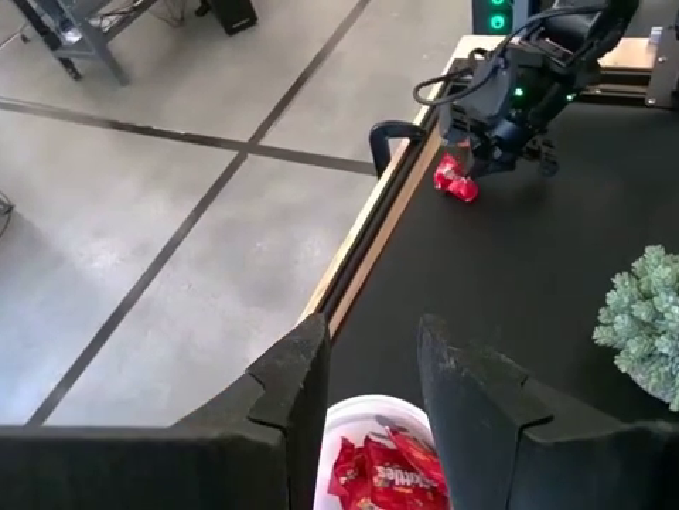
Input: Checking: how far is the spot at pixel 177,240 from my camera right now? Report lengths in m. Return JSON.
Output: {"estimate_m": 2.11}
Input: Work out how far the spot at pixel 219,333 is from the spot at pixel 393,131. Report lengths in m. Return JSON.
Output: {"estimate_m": 1.21}
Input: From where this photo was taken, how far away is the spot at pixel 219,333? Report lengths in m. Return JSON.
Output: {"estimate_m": 1.73}
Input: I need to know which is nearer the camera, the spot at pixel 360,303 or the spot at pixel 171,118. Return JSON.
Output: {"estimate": "spot at pixel 360,303"}
